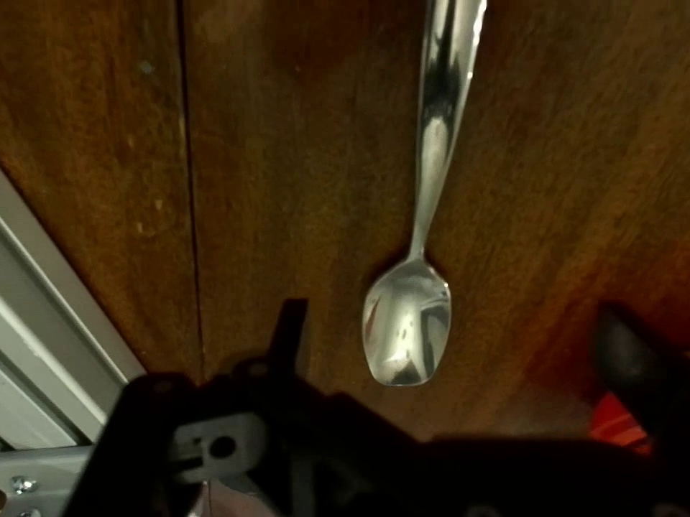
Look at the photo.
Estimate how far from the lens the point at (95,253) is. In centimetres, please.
The point at (95,253) sits about 22.1cm away.
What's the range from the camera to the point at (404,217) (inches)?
About 8.1in from the camera.
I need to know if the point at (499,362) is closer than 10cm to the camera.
No.
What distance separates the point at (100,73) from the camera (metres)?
Estimated at 0.169m.
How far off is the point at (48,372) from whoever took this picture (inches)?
8.2in, roughly.
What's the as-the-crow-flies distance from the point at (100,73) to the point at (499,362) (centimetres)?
Somewhere around 21.4cm.
